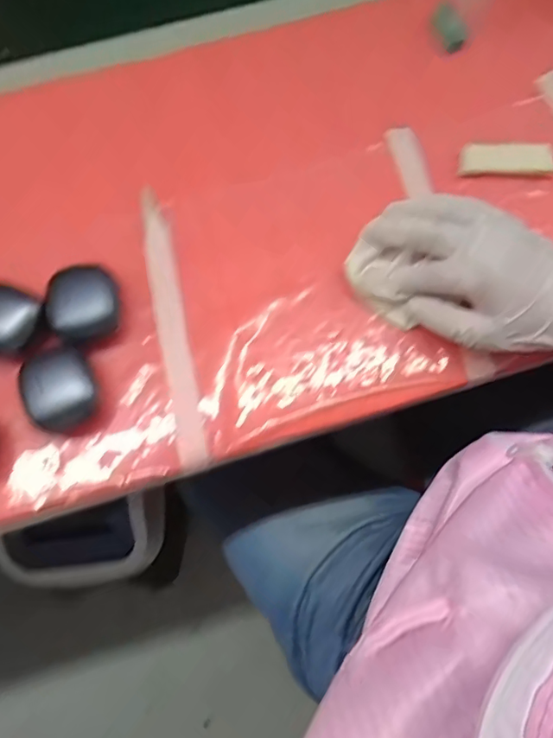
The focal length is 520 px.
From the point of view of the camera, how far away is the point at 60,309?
1.166 ft

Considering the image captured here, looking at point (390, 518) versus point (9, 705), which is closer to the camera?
point (390, 518)

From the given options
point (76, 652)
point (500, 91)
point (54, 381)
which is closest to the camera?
point (54, 381)

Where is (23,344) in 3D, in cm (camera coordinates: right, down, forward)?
(-17.0, -1.7, 35.1)

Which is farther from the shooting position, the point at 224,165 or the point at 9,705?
the point at 9,705

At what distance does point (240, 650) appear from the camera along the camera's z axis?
1037 mm

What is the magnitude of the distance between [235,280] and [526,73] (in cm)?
30.7

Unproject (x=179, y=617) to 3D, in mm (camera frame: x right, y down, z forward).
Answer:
(-192, 489, 1031)

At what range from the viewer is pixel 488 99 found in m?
0.43

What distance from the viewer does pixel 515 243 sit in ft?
1.10

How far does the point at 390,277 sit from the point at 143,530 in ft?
1.70

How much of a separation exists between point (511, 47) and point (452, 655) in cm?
46.0

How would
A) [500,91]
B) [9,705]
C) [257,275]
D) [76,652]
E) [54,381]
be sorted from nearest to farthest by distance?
[54,381] → [257,275] → [500,91] → [9,705] → [76,652]

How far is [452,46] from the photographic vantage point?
42.8 centimetres

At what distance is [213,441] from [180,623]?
0.82 m

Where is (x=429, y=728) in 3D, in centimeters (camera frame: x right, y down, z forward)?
(5.5, 13.0, 18.9)

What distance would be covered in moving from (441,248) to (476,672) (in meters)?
0.24

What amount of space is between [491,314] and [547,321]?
0.105ft

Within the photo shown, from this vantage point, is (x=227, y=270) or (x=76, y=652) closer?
(x=227, y=270)

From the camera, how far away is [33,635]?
897mm

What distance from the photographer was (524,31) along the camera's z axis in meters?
0.44

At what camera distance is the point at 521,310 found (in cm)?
31.9

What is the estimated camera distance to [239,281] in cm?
39.4
